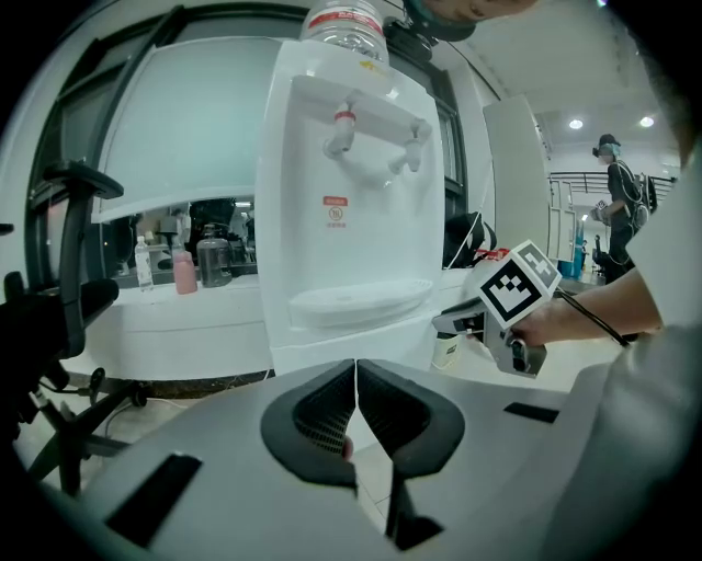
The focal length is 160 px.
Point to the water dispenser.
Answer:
(346, 220)

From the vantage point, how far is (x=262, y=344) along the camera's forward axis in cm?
47.9

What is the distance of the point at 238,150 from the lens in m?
0.568

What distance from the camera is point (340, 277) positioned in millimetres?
231

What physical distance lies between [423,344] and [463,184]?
1548mm

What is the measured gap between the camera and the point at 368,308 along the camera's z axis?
0.190 m

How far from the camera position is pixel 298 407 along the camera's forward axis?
2.25 inches

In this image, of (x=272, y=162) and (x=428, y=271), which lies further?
(x=428, y=271)

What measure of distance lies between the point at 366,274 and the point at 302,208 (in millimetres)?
129

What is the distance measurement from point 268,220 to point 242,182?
739 mm

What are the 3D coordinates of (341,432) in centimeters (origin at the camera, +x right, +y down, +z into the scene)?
(-0.7, 10.1, 8.6)

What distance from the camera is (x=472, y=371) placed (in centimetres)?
54.5

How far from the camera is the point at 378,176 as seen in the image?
0.227 metres

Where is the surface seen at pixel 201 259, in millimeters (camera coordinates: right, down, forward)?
(-534, -72, 465)

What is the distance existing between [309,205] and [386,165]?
141mm

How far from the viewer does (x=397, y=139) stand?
220 mm

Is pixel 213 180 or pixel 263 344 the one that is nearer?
pixel 263 344

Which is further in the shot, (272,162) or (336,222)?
(336,222)
